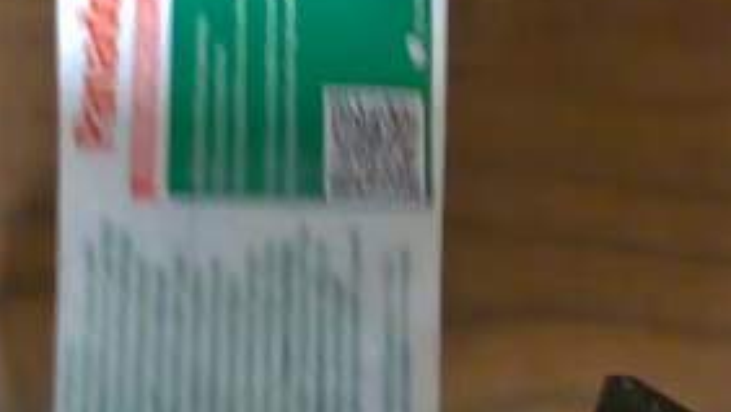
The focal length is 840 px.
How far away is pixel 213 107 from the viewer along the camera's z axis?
0.101m

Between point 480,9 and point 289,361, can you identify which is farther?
point 480,9

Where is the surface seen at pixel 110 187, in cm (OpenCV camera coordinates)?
(-3.1, -0.2, 9.8)

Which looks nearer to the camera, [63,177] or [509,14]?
[63,177]

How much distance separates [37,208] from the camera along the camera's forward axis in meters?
0.123

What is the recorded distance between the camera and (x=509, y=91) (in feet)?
0.464

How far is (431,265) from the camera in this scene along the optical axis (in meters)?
0.109

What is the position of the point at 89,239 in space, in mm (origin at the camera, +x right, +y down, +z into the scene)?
(-33, 4, 97)

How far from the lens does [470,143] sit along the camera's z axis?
0.140 metres

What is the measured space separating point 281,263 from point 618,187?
67 millimetres

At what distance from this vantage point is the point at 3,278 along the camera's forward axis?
0.122 meters

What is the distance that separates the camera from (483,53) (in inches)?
5.52

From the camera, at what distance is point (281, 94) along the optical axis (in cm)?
10.3

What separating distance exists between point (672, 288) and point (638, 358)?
0.041ft

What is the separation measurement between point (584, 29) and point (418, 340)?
65 mm

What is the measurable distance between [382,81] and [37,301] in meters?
0.062

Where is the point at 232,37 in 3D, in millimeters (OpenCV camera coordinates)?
(-17, -21, 102)

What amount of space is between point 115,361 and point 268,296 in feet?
0.065

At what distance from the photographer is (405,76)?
0.356ft

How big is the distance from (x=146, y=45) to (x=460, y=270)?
64 millimetres
